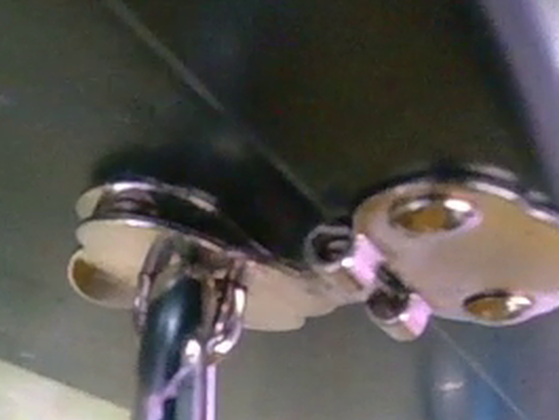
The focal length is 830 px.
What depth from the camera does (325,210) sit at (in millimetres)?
69

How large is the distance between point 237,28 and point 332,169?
0.01 m

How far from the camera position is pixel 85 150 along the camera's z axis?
6.7 cm

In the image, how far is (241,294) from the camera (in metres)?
0.07

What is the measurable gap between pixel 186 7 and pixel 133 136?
15 millimetres

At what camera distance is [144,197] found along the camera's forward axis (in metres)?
0.07

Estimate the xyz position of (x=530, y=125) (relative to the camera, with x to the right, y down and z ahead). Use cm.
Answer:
(1.6, -0.5, 5.8)

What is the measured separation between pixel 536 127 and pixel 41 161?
0.04m

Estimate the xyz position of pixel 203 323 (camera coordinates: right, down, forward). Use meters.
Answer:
(-0.006, 0.010, 0.069)

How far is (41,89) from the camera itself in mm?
60

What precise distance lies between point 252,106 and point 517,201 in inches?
0.81

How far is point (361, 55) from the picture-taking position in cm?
5.4

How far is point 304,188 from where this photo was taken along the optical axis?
6.7 cm

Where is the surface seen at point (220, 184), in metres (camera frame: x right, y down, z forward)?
(-0.005, -0.002, 0.068)

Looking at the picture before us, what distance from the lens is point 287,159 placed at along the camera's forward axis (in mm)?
64

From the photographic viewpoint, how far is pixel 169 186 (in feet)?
0.23
